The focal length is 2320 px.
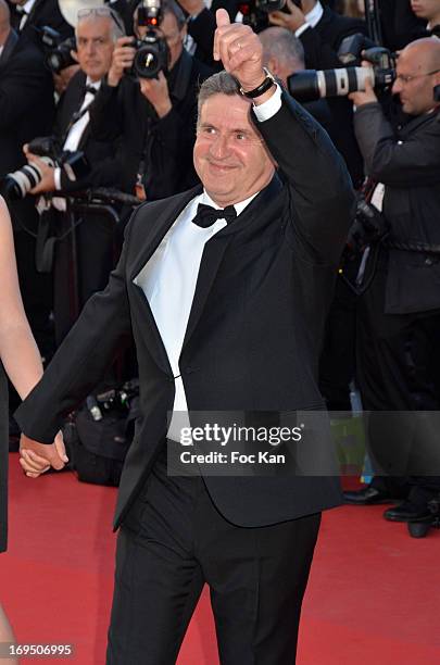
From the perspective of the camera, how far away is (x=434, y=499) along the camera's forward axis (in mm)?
10004

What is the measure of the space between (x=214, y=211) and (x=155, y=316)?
27 cm

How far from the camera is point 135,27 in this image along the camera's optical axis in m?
11.9

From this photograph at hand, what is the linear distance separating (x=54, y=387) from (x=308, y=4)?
7063 mm

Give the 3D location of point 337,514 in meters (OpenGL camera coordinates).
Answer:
(0.53, -0.82, -10.41)

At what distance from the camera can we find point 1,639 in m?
4.94

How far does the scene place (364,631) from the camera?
7.80 metres

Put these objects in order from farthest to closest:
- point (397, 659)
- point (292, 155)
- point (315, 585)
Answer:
1. point (315, 585)
2. point (397, 659)
3. point (292, 155)

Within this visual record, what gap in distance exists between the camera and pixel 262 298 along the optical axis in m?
4.92

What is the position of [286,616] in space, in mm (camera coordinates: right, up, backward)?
(142, -608, -4958)

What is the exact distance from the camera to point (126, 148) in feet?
38.5

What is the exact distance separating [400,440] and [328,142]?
18.8ft

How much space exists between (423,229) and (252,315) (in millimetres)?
5204

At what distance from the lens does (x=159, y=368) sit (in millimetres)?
5002

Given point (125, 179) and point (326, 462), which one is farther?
point (125, 179)

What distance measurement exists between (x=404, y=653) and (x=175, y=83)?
15.1ft

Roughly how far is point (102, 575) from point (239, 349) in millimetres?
4114

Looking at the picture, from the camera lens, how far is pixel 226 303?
4.96m

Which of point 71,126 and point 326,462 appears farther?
point 71,126

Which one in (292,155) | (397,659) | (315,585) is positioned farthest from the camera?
(315,585)

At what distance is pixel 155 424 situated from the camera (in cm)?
498

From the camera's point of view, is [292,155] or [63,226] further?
[63,226]

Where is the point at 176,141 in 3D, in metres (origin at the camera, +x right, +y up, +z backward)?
(-0.21, 0.91, -11.07)
